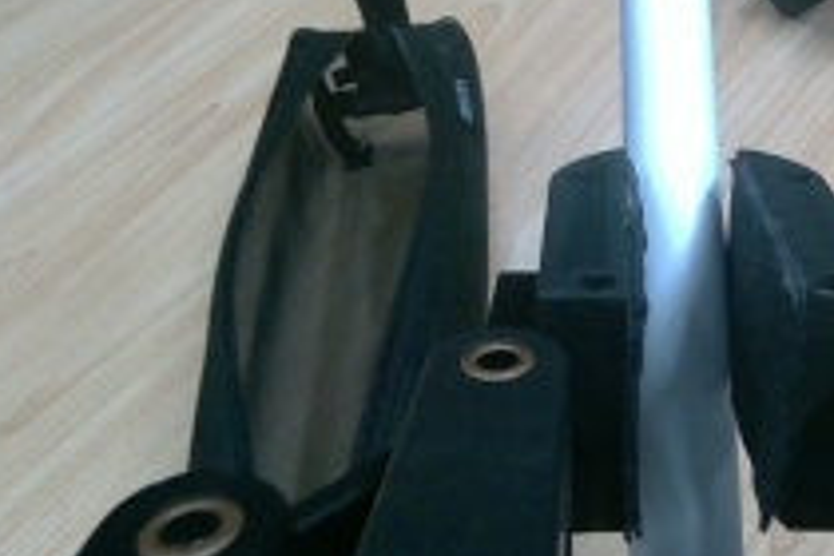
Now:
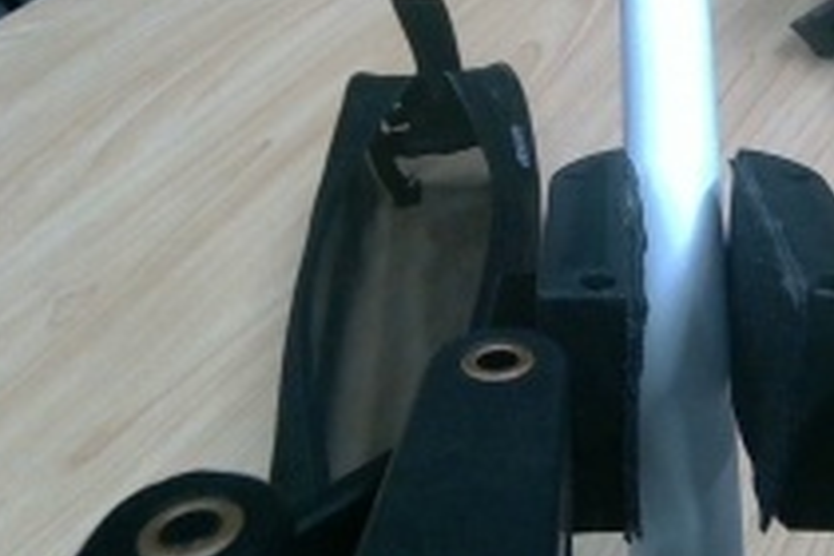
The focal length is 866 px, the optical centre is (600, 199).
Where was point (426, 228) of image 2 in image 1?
[376, 191]
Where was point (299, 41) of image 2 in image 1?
[252, 4]
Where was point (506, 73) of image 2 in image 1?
[454, 28]
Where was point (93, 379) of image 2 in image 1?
[28, 346]
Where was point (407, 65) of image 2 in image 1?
[353, 21]
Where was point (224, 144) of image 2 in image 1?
[171, 108]
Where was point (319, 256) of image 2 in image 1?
[251, 212]
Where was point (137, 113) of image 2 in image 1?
[82, 76]
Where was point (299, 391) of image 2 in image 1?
[221, 348]
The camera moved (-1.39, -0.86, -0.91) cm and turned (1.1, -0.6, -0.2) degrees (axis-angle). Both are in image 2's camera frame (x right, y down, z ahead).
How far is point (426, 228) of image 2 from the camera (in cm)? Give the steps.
Match in image 1: (376, 191)
Lens distortion: small
With the camera's turn undone = (376, 191) rotated by (-1.1, 0.6, 0.2) degrees = (386, 207)
Parallax in x = 386 − 426 = -40 px
Pixels from centre = 386 − 600 = -214 px
Depth = (focal length × move right − pixels from centre × move ahead) / parallax = (866 × (-1.39) − (-214) × (-0.91)) / (-40) = (-1203.74 − 194.74) / (-40) = -1398.48 / (-40) = 35.0 cm
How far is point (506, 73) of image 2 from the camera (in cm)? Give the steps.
Match in image 1: (454, 28)
Lens distortion: small
With the camera's turn undone = (454, 28) rotated by (-1.1, 0.6, 0.2) degrees = (464, 45)
Parallax in x = 464 − 506 = -42 px
Pixels from centre = 464 − 600 = -136 px
Depth = (focal length × move right − pixels from centre × move ahead) / parallax = (866 × (-1.39) − (-136) × (-0.91)) / (-42) = (-1203.74 − 123.76) / (-42) = -1327.5 / (-42) = 31.6 cm
